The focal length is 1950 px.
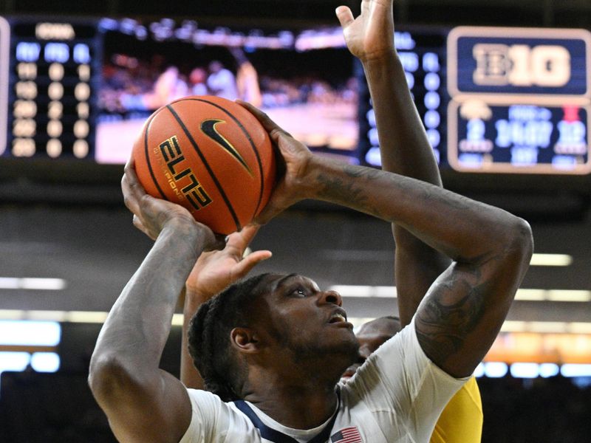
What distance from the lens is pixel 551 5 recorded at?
1387 centimetres

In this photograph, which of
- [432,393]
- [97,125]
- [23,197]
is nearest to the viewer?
[432,393]

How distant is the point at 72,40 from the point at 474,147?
7.73 feet

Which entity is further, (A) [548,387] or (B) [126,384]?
(A) [548,387]

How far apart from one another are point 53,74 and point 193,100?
6.43m

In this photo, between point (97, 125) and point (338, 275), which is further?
point (338, 275)

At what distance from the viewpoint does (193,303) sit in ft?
17.8

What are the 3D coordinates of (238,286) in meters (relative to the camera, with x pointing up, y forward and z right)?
(-0.15, 4.67, -0.14)

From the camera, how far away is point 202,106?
4.54 meters

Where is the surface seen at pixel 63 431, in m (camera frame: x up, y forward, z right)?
(-1.77, 16.39, -1.96)

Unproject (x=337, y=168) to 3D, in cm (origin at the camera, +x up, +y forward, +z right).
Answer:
(12, 441, 10)

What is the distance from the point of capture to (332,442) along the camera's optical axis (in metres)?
4.14

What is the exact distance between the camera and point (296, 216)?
42.8 feet

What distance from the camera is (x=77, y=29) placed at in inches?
434

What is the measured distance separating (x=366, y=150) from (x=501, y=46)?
3.36 feet

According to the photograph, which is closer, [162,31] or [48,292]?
[162,31]

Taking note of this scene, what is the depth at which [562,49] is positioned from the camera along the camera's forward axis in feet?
36.8

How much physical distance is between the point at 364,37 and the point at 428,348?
102 cm

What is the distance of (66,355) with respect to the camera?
64.3 ft

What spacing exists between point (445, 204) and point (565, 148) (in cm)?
683

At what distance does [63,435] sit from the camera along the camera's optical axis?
16.4 metres

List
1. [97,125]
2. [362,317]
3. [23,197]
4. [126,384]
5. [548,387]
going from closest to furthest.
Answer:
[126,384]
[97,125]
[23,197]
[548,387]
[362,317]

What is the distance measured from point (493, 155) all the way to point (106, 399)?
7.54 m
